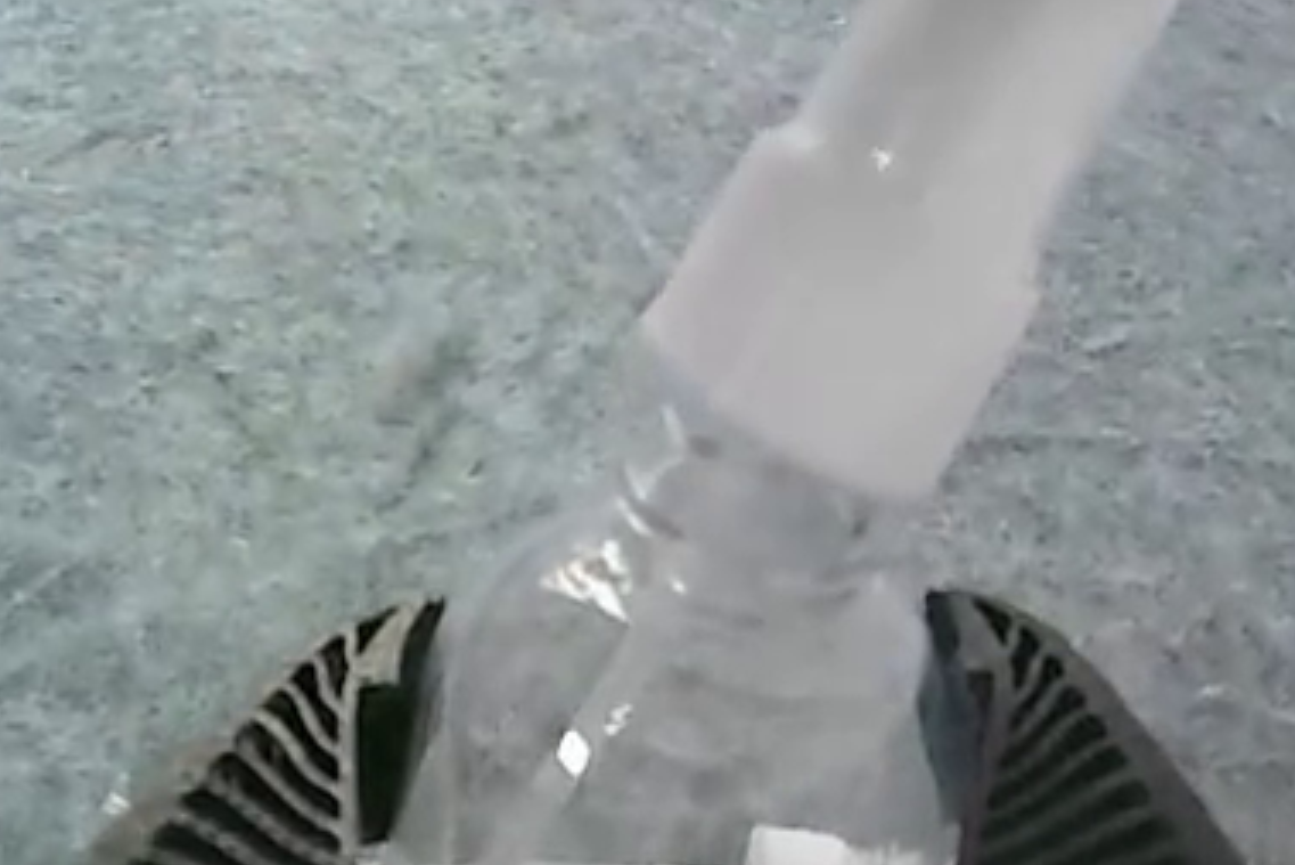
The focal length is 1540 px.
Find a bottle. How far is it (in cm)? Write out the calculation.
Location: (664, 859)
Opposite edges: (416, 761), (946, 780)
Size in the image = √((946 − 416)² + (780 − 761)²) = 530 px
Real size ≈ 4.2 cm
Depth = focal length × real size ÷ size in the image = 1540 × 4.2 ÷ 530 = 12.2 cm
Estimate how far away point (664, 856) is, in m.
0.123
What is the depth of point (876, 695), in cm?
12.3
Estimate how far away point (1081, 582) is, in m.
0.294
